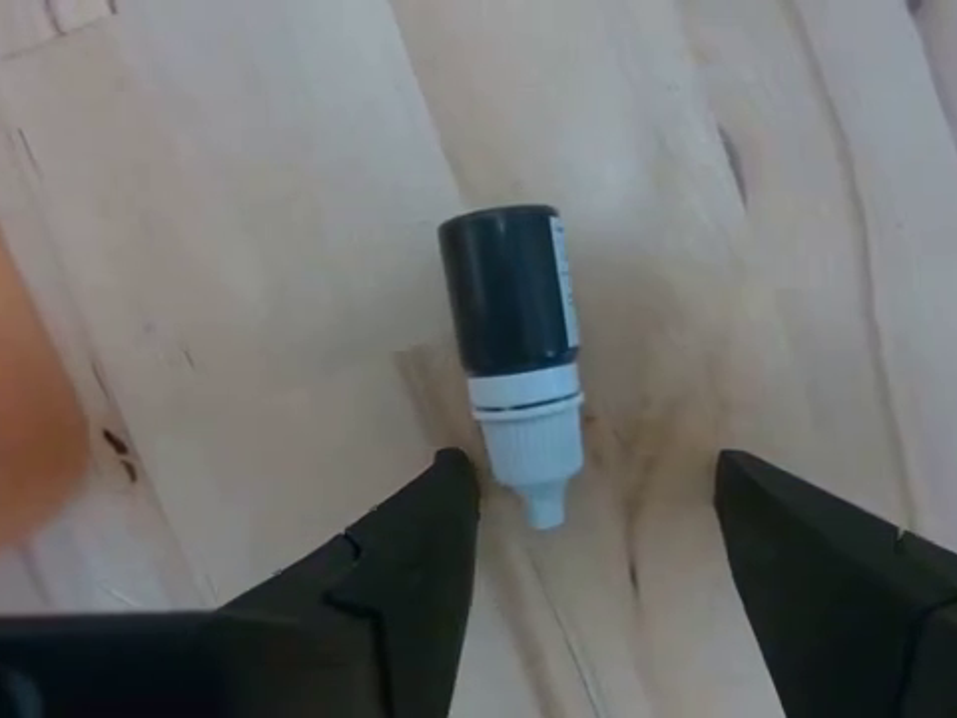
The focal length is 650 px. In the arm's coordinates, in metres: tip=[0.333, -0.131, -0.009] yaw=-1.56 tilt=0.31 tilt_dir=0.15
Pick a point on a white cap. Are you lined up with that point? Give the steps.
White cap: pixel (535, 441)
Spot straight below the gripper: (600, 471)
Error right in the image ≈ -0.011 m
Error up in the image ≈ 0.008 m
Image right, in the arm's axes = (cos(yaw), sin(yaw)) = (cos(-1.56), sin(-1.56)) = (0.011, -1.000)
Image up, in the arm's axes = (-sin(yaw), cos(yaw)) = (1.000, 0.011)
Move = error right × image right + error up × image up = -0.011 × (0.011, -1.000) + 0.008 × (1.000, 0.011) = (0.008, 0.011) m
Target = tip + move = (0.333, -0.131) + (0.008, 0.011) = (0.341, -0.120) m
Length of the move = √(0.008² + 0.011²) = 0.014 m
Lined up (within 0.02 m)? 0.014 < 0.02, so yes
